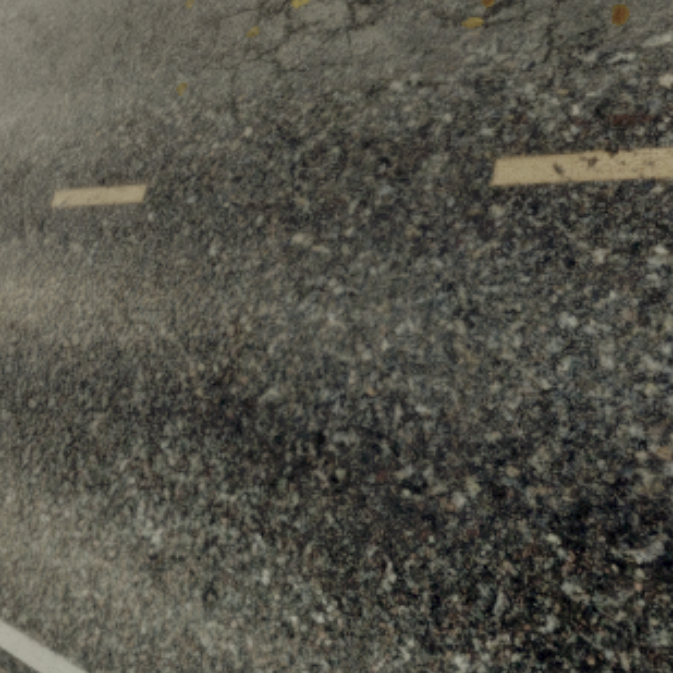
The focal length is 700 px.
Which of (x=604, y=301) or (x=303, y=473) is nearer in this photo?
(x=604, y=301)

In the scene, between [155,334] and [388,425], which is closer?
[388,425]

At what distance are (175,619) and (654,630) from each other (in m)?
3.05

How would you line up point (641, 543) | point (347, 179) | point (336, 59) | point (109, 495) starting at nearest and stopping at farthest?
point (641, 543) → point (347, 179) → point (336, 59) → point (109, 495)

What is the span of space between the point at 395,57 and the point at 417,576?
3396 mm

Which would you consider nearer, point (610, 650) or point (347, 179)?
point (610, 650)

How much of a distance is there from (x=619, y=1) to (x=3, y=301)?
635 cm

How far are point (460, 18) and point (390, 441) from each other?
2.89 m

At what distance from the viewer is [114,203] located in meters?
6.55

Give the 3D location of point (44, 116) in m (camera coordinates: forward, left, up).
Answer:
(7.90, 3.34, 2.56)

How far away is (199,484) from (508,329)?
2471mm

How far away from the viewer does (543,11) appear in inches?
164

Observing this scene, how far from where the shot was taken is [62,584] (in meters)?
5.84

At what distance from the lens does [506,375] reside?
3860mm

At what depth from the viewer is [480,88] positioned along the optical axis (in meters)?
4.33

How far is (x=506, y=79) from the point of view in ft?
13.8

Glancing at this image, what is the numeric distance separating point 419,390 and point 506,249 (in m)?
0.97

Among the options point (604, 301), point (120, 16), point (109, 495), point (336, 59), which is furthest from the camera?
point (120, 16)

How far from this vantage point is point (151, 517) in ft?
17.6

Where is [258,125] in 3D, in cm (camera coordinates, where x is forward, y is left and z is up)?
(559, 64, 177)

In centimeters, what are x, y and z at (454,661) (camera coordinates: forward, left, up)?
(382, -61, -156)

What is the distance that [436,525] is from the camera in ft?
13.1

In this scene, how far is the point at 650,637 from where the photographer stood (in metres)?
3.27
